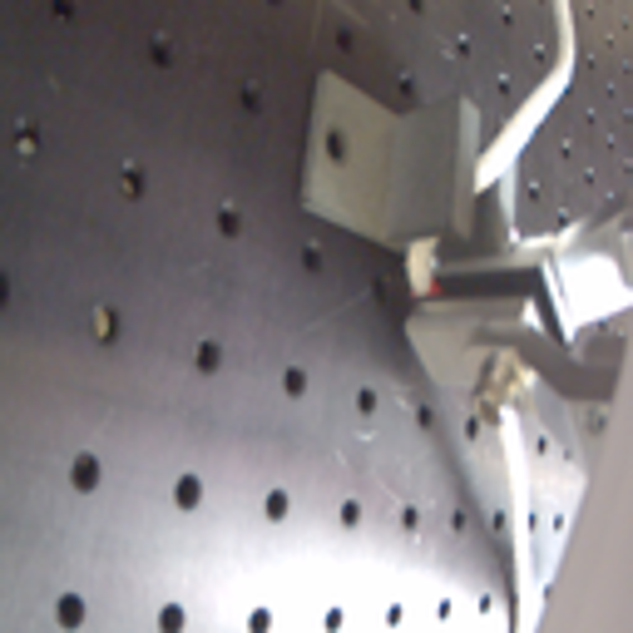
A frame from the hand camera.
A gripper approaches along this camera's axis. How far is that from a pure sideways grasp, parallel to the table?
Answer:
Approximately 56 degrees.
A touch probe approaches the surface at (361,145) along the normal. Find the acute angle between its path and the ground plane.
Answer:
Approximately 88 degrees.
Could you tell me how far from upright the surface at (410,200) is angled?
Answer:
Approximately 1 degree.
